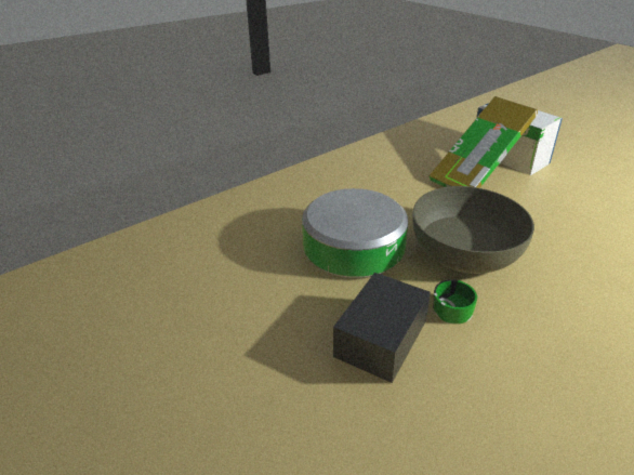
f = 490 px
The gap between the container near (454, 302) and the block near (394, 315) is 0.9 cm.
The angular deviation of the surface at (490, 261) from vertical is 9°.
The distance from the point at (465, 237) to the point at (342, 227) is 11.0 cm.
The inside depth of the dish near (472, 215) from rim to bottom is 2.6 cm.
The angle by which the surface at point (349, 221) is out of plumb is 90°.
